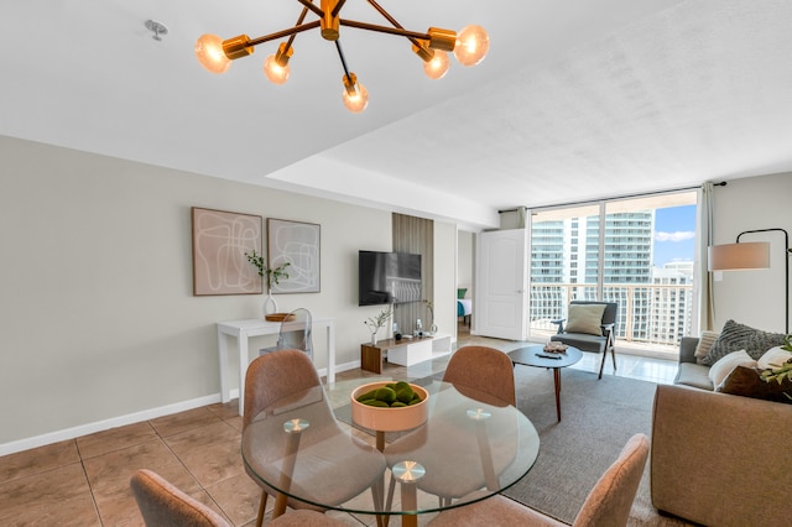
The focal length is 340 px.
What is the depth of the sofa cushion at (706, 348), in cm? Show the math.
Opposite edges: (716, 332), (697, 363)
True size ~ 32.9 cm
Size in pixels = sqrt((716 - 697)**2 + (363 - 332)**2) = 36 px
Distance from the camera = focal length * true size / size in pixels = 340 * 32.9 / 36 = 310.7 cm
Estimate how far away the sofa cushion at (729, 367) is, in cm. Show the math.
Opposite edges: (709, 380), (750, 356)
True size ~ 31.9 cm
Size in pixels = sqrt((750 - 709)**2 + (380 - 356)**2) = 48 px
Distance from the camera = focal length * true size / size in pixels = 340 * 31.9 / 48 = 226.0 cm
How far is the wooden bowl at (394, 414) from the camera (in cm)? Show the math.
Opposite edges: (350, 407), (428, 407)
True size ~ 29.0 cm
Size in pixels = 428 - 350 = 78 px
Distance from the camera = focal length * true size / size in pixels = 340 * 29.0 / 78 = 126.4 cm
